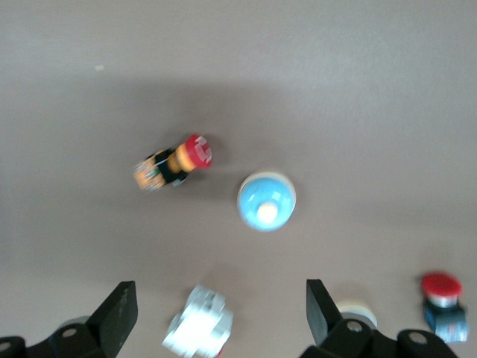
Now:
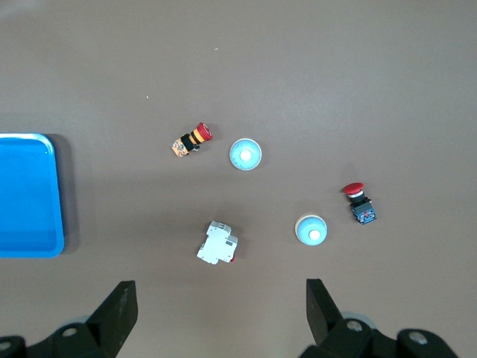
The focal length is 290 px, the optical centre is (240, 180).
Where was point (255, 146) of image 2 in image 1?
[286, 192]
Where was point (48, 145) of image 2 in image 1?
out of view
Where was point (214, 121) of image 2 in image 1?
[219, 131]
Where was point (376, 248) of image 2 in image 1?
out of view
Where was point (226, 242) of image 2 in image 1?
[214, 329]
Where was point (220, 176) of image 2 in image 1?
[217, 224]
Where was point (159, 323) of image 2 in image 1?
out of view
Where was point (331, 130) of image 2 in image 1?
[427, 181]
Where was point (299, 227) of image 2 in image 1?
hidden
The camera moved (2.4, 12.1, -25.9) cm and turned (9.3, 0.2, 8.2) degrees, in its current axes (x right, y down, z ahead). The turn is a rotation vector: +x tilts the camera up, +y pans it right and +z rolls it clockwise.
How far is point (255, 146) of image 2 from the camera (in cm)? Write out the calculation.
In image 1: (286, 192)
Lens distortion: small
Without the rotation = (286, 192) rotated by (-9.3, -0.2, -8.2) degrees = (290, 233)
Disparity in y = 233 - 146 = 87 px
Pixels from centre = 233 - 180 = 53 px
Depth = (focal length * move down - pixels from centre * move ahead) / disparity = (290 * 12.1 - 53 * (-25.9)) / 87 = (3509 - (-1372.7)) / 87 = 4881.7 / 87 = 56.1 cm
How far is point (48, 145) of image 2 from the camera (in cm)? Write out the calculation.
In image 1: out of view, so can't triangulate
Estimated depth ≈ 56.9 cm
